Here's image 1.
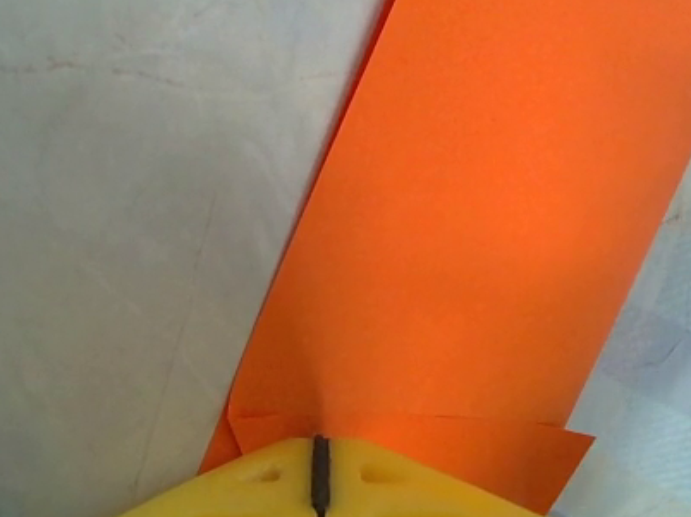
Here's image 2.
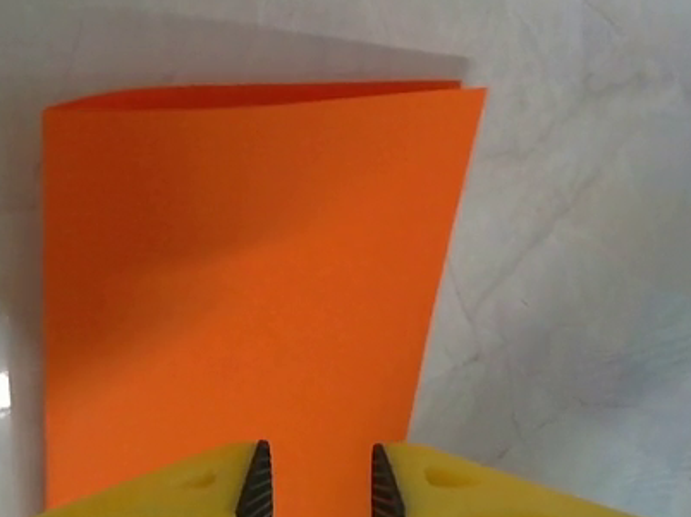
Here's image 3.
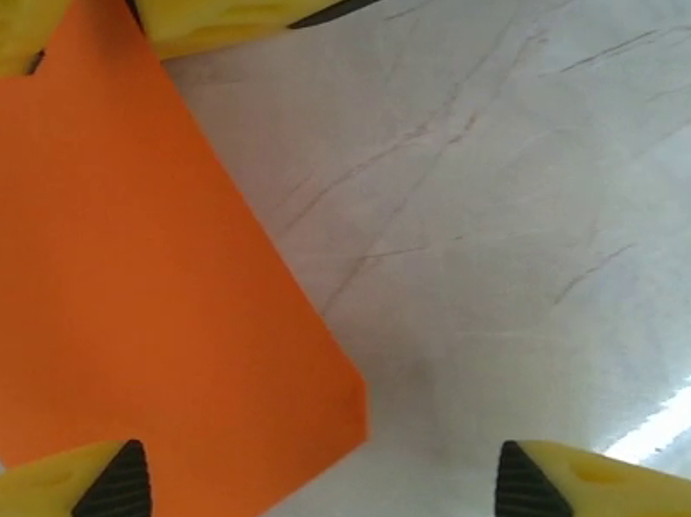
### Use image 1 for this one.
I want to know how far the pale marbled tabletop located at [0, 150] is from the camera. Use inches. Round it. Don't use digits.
Two inches

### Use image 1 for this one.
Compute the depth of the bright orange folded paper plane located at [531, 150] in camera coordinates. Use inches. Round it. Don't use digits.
Four inches

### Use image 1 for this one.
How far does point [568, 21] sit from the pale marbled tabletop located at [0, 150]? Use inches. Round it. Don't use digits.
Three inches

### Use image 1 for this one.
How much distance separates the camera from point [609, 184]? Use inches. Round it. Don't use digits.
Five inches

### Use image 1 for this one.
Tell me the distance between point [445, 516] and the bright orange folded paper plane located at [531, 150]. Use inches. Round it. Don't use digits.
Two inches

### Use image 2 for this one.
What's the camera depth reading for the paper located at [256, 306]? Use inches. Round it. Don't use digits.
Five inches

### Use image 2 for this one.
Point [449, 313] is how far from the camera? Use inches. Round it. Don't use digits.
Seven inches

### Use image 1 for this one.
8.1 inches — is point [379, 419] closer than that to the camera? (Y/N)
Y

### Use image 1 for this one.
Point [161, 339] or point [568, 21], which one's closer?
Point [161, 339]

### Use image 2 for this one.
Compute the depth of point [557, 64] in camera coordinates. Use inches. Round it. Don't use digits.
Seven inches

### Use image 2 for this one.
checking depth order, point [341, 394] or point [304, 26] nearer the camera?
Point [304, 26]

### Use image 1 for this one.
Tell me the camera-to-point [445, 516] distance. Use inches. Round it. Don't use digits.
Three inches

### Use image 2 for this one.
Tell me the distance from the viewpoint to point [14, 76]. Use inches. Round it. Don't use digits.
Four inches

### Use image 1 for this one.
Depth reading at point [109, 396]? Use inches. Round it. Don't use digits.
Three inches

